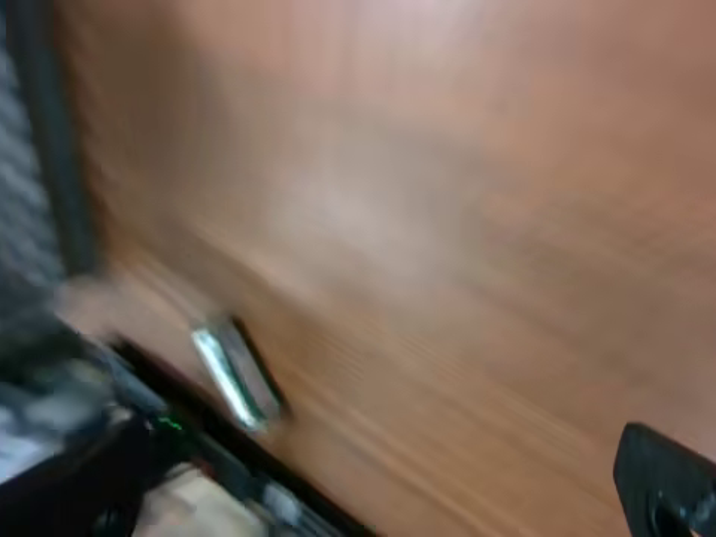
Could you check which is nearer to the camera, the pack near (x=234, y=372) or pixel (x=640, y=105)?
Pixel (x=640, y=105) sits closer.
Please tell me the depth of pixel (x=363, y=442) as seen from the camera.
0.381 meters from the camera.
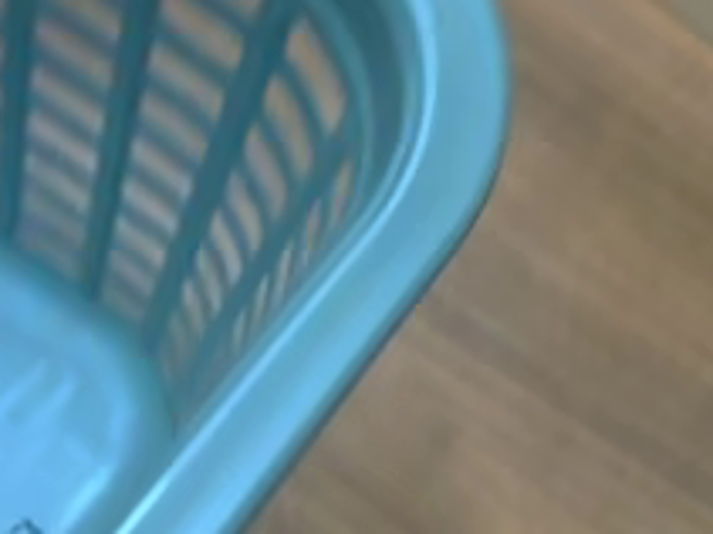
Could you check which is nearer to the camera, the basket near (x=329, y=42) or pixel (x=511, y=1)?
The basket near (x=329, y=42) sits closer.
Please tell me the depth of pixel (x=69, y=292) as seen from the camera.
0.446 meters from the camera.
